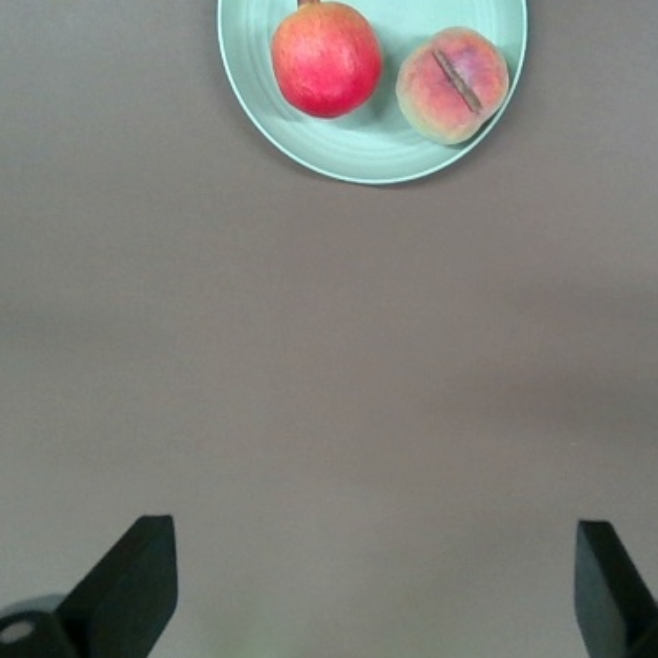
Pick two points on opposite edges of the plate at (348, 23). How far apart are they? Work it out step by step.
Physical size ≈ 23.0 cm
Endpoints: (219, 23), (526, 23)
Apparent size = 526 - 219 = 307 px
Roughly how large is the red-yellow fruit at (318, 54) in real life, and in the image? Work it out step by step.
Physical size ≈ 7.5 cm
Endpoints: (274, 33), (377, 84)
Apparent size = √((377 - 274)² + (84 - 33)²) = 115 px
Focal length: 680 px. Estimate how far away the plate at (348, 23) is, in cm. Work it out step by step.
Distance from the camera = focal length × physical size / apparent size = 680 × 23.0 / 307 = 50.9 cm
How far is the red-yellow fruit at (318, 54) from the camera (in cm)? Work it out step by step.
Distance from the camera = focal length × physical size / apparent size = 680 × 7.5 / 115 = 44.3 cm
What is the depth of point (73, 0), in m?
0.507
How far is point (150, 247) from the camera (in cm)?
55.4
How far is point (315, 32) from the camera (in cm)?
44.8
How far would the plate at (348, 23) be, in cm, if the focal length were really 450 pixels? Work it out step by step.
Distance from the camera = focal length × physical size / apparent size = 450 × 23.0 / 307 = 33.7 cm
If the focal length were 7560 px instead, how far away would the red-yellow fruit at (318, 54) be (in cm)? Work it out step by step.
Distance from the camera = focal length × physical size / apparent size = 7560 × 7.5 / 115 = 493.0 cm
